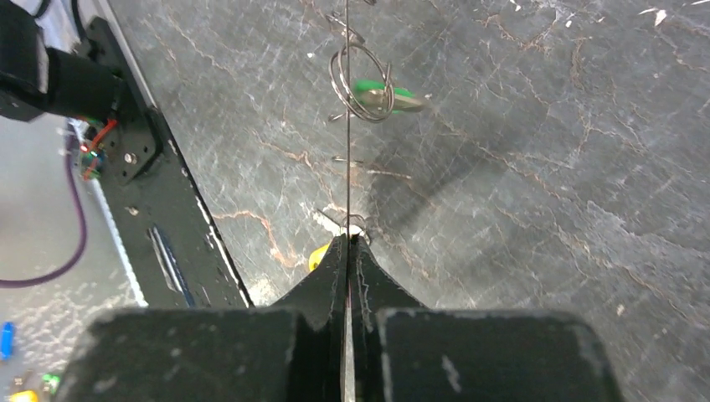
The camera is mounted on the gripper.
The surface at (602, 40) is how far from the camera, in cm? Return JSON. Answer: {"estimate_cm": 20.3}
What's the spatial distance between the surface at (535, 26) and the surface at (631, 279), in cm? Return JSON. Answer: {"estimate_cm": 15.5}
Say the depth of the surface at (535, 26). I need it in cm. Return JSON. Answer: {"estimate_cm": 21.8}
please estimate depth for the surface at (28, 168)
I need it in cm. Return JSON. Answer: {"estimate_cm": 47.4}
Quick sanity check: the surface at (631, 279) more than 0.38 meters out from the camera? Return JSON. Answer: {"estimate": false}
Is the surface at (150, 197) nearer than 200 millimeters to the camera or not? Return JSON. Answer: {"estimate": false}
